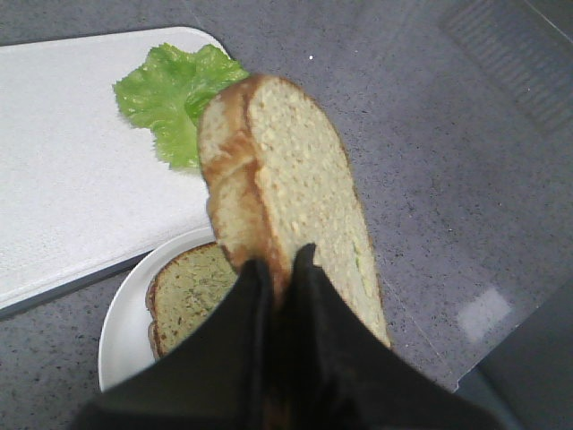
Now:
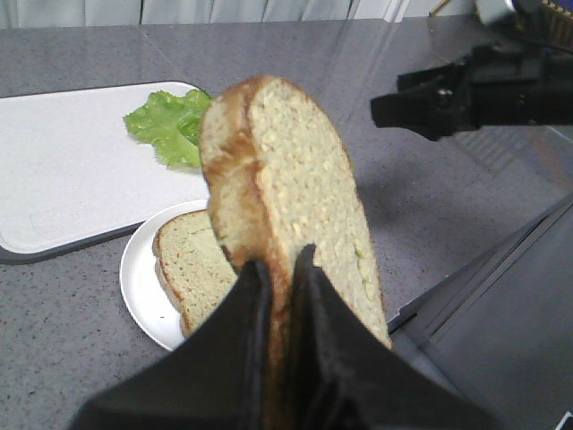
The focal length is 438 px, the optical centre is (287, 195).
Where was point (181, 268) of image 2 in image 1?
hidden
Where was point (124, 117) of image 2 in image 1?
[115, 85]
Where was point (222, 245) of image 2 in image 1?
moved
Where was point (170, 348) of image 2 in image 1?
out of view
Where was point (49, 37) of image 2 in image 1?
out of view
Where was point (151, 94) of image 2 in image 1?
[152, 50]
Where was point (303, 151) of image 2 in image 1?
moved
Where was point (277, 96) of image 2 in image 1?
moved
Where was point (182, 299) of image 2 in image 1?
hidden
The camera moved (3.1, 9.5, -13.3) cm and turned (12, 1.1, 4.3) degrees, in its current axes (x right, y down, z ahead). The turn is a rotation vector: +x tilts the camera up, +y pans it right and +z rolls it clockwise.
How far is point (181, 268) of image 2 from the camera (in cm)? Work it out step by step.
Match in image 1: hidden, so can't triangulate
Depth by eye: about 39.4 cm
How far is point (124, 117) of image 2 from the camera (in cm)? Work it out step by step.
Match in image 1: (115, 85)
Lens distortion: small
With the camera's turn undone = (115, 85) rotated by (-12, -1.1, -4.3) degrees = (106, 192)
Disparity in y = 192 - 117 = 75 px
Pixels from centre = 192 - 195 = -3 px
Depth = (focal length * move down - pixels from centre * move ahead) / disparity = (438 * 9.5 - (-3) * (-13.3)) / 75 = (4161 - 39.9) / 75 = 4121.1 / 75 = 54.9 cm
